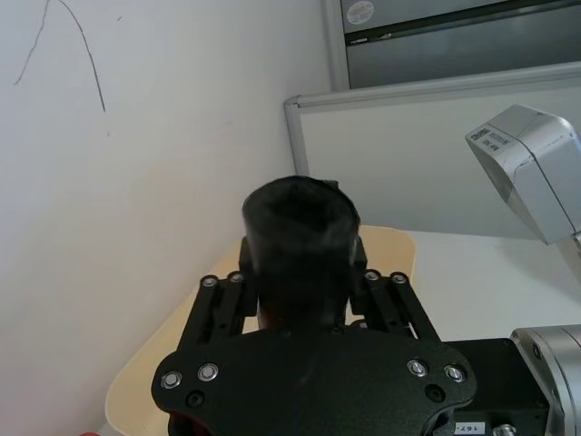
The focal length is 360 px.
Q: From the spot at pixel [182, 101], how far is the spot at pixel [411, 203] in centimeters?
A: ~55.3 centimeters.
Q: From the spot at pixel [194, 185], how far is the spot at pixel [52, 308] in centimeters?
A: ~25.0 centimeters.
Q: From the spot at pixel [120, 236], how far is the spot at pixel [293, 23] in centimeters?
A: ~63.5 centimeters.
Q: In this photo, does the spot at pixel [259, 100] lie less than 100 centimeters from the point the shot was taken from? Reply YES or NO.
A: YES.
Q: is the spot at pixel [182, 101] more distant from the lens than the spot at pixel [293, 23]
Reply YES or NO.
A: NO.
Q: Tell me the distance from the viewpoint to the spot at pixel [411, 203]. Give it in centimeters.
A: ~82.1 centimeters.
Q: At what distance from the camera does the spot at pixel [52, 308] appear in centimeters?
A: ~35.5 centimeters.
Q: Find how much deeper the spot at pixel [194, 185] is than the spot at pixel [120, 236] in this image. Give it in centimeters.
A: ~11.2 centimeters.
